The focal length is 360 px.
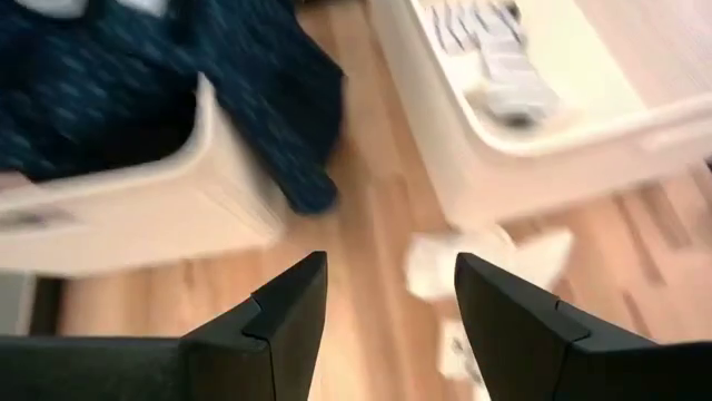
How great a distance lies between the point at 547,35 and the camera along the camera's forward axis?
0.44 m

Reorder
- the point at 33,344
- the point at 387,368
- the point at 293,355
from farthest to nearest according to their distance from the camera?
the point at 387,368, the point at 293,355, the point at 33,344

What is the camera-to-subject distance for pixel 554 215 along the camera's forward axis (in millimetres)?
373

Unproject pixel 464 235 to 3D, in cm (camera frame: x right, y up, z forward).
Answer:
(9.8, -2.9, 33.7)

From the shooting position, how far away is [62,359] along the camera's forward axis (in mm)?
36

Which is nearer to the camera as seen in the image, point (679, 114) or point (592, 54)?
point (679, 114)

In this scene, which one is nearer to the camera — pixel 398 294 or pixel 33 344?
pixel 33 344

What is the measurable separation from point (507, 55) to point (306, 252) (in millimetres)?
328

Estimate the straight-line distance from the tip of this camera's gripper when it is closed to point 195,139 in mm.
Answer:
147

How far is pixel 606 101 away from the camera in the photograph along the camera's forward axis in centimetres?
40.1

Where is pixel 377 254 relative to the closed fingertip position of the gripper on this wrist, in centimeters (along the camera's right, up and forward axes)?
(0.9, -3.4, 26.8)

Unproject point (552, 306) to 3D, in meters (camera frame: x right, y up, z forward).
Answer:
(0.037, -0.020, 0.069)

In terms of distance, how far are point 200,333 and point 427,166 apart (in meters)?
0.36

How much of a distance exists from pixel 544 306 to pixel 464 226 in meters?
0.27

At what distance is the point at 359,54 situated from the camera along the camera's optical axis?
0.47 m

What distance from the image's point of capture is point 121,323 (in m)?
0.38

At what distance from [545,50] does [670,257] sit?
263 mm

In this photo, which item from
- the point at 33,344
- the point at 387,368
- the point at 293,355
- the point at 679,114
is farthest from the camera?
the point at 387,368

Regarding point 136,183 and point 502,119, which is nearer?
point 136,183

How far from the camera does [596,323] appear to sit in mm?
63

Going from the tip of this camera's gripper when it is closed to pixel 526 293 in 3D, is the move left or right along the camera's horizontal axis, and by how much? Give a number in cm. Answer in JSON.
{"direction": "right", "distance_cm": 2.5}

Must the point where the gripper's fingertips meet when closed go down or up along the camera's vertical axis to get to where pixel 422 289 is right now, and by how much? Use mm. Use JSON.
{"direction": "down", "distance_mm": 61}

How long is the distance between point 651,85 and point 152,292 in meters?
0.59

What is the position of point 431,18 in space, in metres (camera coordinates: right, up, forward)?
(0.091, 0.236, 0.457)

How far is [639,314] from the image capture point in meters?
0.33

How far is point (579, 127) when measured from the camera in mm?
396

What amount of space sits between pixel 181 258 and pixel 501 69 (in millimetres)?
418
